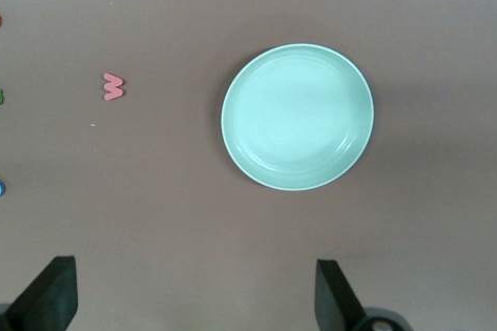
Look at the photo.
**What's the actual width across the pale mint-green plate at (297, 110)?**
197 millimetres, roughly.

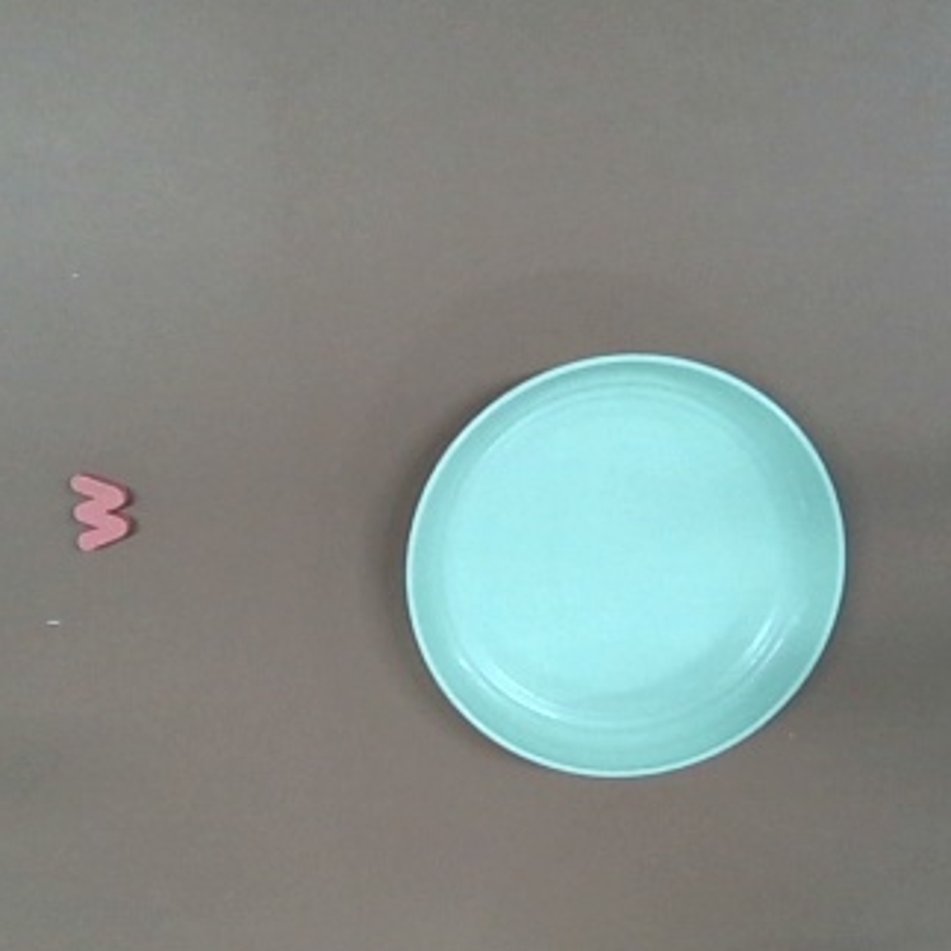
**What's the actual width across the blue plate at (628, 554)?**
197 millimetres, roughly.

